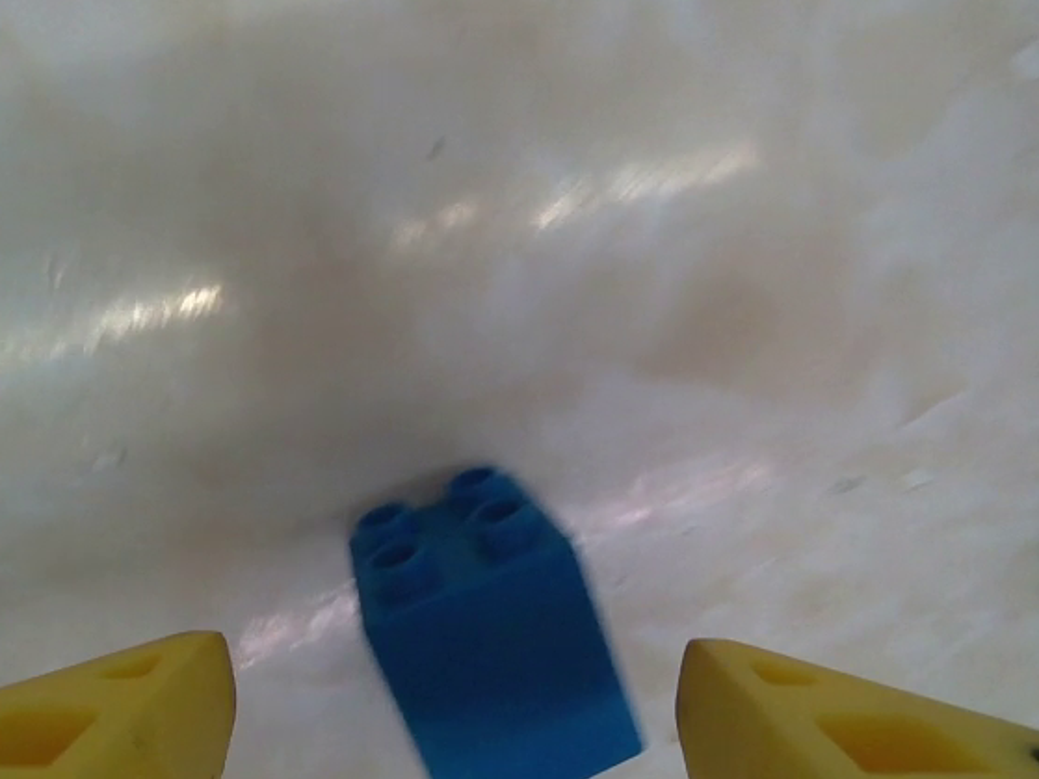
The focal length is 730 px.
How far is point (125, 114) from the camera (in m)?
0.107
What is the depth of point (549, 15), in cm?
11.6
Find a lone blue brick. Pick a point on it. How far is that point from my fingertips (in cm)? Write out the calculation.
Where the fingertips would meet: pixel (456, 673), depth ~ 9.4 cm
Lone blue brick: pixel (493, 644), depth ~ 9.7 cm
Ahead = object depth - fingertip depth = 9.7 - 9.4 = 0.3 cm
Right of the fingertips ~ 0.5 cm
Down from the fingertips ~ -0.3 cm
Total distance = sqrt(ahead**2 + right**2 + down**2) = sqrt(0.3**2 + 0.5**2 + (-0.3)**2) = 0.7 cm
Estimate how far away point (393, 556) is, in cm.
10.8
